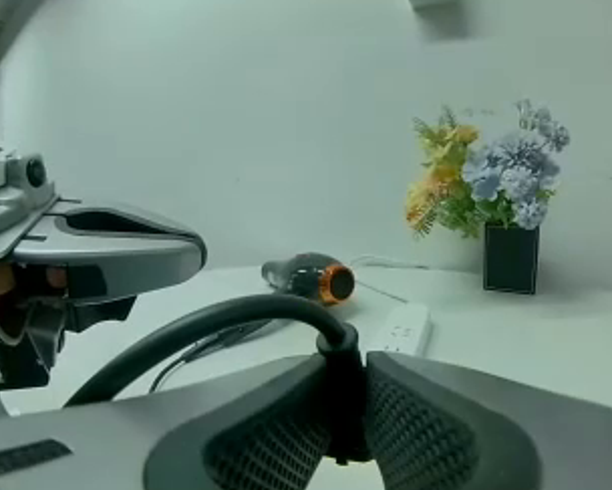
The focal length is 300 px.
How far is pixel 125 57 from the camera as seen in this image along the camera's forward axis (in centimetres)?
90.6

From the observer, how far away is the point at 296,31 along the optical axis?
0.61m

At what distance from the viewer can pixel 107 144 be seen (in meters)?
1.05

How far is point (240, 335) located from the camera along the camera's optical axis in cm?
48.0

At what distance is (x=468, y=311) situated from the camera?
445 mm

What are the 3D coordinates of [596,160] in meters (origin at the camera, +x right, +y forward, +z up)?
(0.559, 0.417, 0.145)

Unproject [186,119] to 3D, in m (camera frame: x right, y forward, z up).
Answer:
(-0.364, 0.837, 0.359)

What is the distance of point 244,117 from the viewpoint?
742 mm

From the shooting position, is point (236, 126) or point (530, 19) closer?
point (530, 19)

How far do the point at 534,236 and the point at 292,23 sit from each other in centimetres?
69.3

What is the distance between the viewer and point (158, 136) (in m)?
0.91

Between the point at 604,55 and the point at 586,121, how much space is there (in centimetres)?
14.5

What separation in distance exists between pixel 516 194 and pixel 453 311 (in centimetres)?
21.5

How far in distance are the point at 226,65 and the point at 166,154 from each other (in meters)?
0.35

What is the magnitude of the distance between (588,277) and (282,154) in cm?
74.7

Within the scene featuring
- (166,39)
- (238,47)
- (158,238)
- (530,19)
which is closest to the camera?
(158,238)

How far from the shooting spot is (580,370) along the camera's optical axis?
0.26 m

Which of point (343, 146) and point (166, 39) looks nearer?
point (343, 146)

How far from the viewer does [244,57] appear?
0.70 metres

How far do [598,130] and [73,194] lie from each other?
74.15 inches

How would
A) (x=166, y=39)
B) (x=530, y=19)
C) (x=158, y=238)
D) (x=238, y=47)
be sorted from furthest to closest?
1. (x=166, y=39)
2. (x=238, y=47)
3. (x=530, y=19)
4. (x=158, y=238)

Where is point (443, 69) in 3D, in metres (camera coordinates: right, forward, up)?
(0.272, 0.503, 0.347)

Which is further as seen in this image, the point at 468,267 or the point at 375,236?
the point at 375,236
